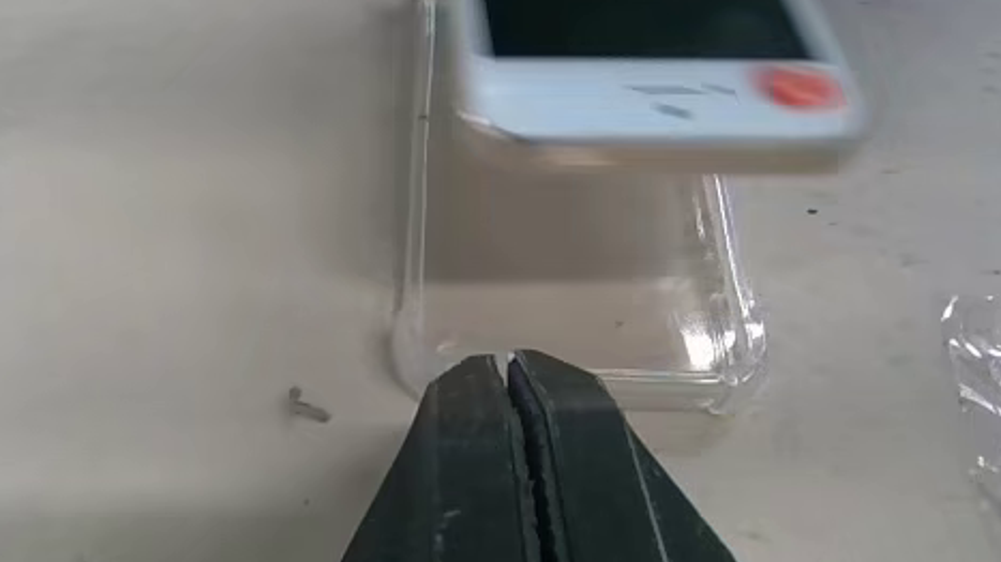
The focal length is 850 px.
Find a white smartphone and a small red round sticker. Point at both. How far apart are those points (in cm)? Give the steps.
White smartphone: at (624, 65), depth ≈ 13.1 cm
Small red round sticker: at (796, 86), depth ≈ 12.9 cm
Offset across the image ≈ 2.6 cm
Depth offset = 13.1 - 12.9 = 0.2 cm
Straight-line distance = sqrt(offset across the image^2 + depth offset^2) = sqrt(2.6^2 + 0.2^2) = 2.6 cm
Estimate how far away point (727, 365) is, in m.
0.141
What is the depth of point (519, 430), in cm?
7.7
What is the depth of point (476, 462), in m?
0.072
